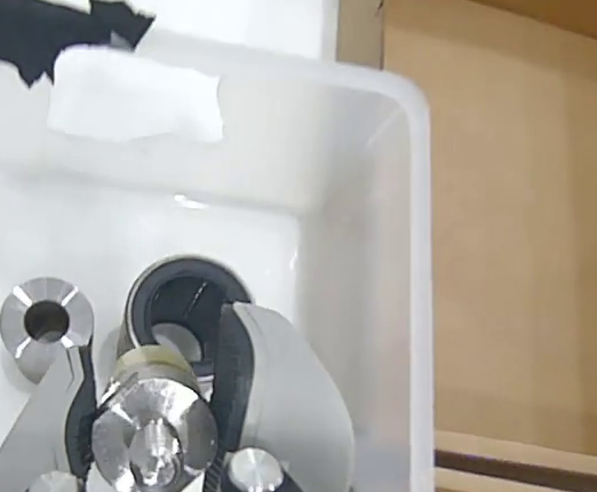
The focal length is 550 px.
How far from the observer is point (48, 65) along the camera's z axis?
8.60 inches

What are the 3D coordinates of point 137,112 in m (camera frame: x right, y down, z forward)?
(-0.072, -0.059, 0.247)

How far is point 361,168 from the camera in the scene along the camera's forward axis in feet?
0.894

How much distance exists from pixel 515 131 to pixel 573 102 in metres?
0.058

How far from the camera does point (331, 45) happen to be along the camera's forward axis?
382 millimetres

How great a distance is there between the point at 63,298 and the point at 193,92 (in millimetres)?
102

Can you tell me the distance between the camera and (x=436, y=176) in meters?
0.362

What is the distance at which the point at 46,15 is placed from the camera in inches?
7.98

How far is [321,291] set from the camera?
0.292 meters

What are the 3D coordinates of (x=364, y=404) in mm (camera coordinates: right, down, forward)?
(26, 64, 224)

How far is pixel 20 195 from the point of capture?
27.3 centimetres

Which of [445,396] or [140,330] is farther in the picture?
[445,396]

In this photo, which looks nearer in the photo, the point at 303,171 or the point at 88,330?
the point at 88,330

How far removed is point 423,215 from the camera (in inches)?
8.89

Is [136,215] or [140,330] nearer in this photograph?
[140,330]

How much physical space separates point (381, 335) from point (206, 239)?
11.8 cm

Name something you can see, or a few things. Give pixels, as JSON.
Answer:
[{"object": "steel bolt", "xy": [142, 445]}, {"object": "black ring", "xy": [174, 307]}]

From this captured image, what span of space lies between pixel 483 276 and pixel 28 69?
0.868ft
